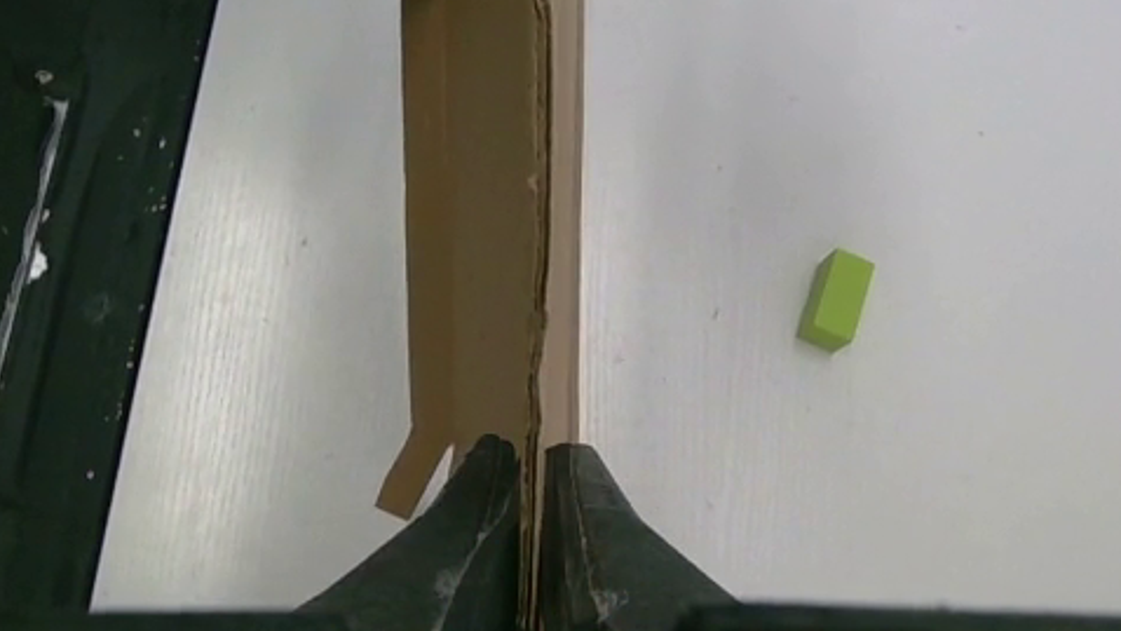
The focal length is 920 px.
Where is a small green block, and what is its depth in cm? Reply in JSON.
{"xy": [840, 287], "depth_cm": 51.1}
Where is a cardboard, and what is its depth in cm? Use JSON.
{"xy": [491, 38], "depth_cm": 27.4}
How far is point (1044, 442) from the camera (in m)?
0.533
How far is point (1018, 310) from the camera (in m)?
0.553
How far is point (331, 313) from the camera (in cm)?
49.1
